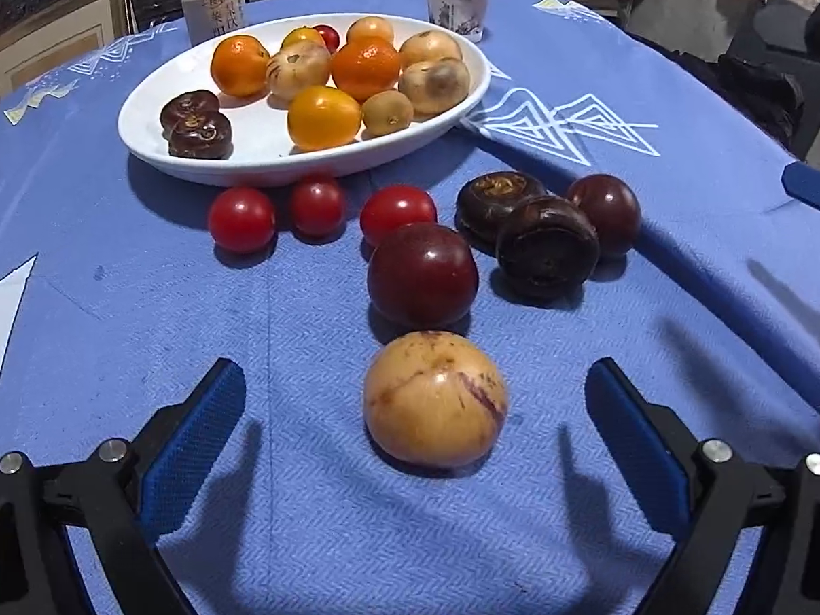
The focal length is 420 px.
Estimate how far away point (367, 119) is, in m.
0.22
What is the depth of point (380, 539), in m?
0.10
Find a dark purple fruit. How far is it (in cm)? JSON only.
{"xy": [607, 200], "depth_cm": 16.3}
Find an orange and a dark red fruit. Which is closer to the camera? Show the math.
Orange: at (323, 117), depth ≈ 20.0 cm
Dark red fruit: at (421, 273), depth ≈ 13.9 cm
Depths: 13.9 < 20.0
Closer: dark red fruit
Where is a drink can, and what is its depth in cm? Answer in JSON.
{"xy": [214, 0], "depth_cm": 31.4}
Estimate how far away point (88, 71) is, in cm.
38.7
